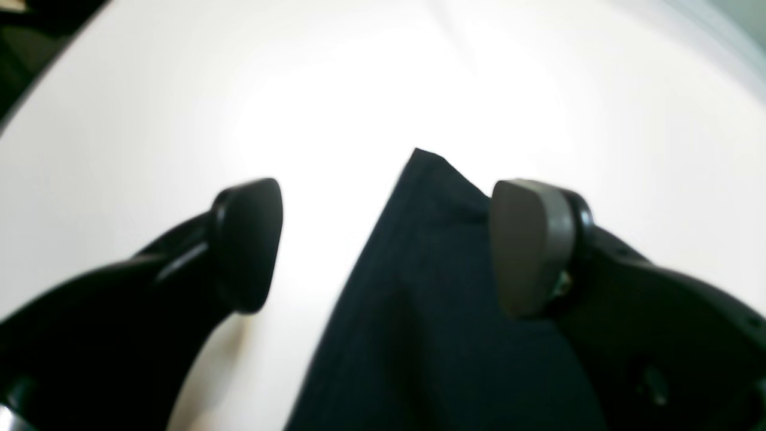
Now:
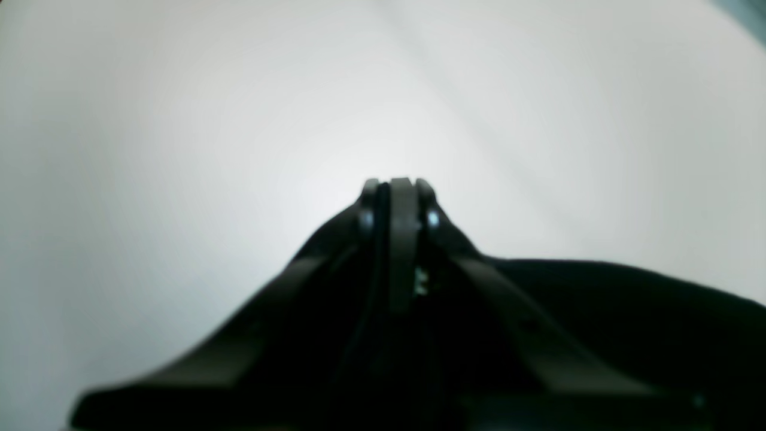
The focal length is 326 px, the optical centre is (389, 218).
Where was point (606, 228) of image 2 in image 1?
[616, 226]
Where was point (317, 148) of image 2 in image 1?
[399, 139]
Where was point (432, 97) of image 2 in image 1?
[488, 111]
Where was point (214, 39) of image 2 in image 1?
[327, 48]
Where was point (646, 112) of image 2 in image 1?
[655, 142]
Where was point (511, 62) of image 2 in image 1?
[551, 91]
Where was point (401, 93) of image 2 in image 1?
[465, 105]
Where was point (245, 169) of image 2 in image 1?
[345, 148]
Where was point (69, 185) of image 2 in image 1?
[216, 144]
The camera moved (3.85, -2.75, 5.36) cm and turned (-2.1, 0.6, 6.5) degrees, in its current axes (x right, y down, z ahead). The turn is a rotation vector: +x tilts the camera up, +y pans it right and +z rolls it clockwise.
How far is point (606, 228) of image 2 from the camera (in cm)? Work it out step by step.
Same point in image 1: (616, 226)
Lens distortion: small
Corrected for the turn = (616, 226) rotated by (2.1, -0.6, -6.5) degrees = (610, 189)
Disparity in y = 189 − 228 = -39 px
Pixels from centre = 189 − 218 = -29 px
Depth = (focal length × move down − pixels from centre × move ahead) ÷ disparity = (326 × (-2.75) − (-29) × 5.36) ÷ (-39) = (-896.5 − (-155.44)) ÷ (-39) = -741.06 ÷ (-39) = 19.0 cm
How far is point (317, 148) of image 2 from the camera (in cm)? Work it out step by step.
Same point in image 1: (399, 139)
Lens distortion: small
Corrected for the turn = (399, 139) rotated by (2.1, -0.6, -6.5) degrees = (386, 126)
Disparity in x = 386 − 317 = 69 px
Pixels from centre = 386 − 389 = -3 px
Depth = (focal length × move right − pixels from centre × move ahead) ÷ disparity = (326 × 3.85 − (-3) × 5.36) ÷ 69 = (1255.1 − (-16.08)) ÷ 69 = 1271.18 ÷ 69 = 18.4 cm
